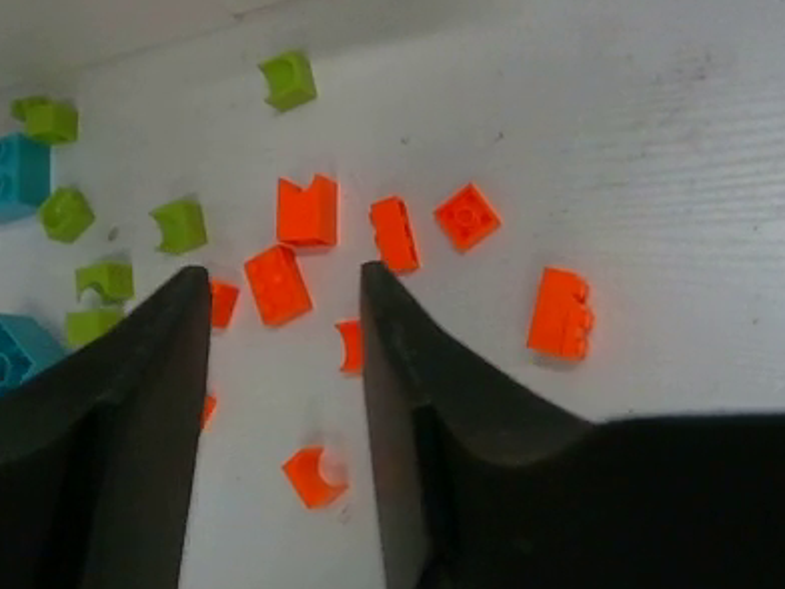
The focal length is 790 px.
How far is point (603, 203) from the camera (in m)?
0.237
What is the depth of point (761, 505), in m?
0.031
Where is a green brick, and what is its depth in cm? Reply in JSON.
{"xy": [289, 73], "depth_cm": 29.0}
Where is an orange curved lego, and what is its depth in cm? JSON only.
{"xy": [301, 467], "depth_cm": 25.3}
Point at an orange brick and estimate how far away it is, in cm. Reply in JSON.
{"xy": [279, 291], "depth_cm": 27.1}
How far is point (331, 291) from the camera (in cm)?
27.1
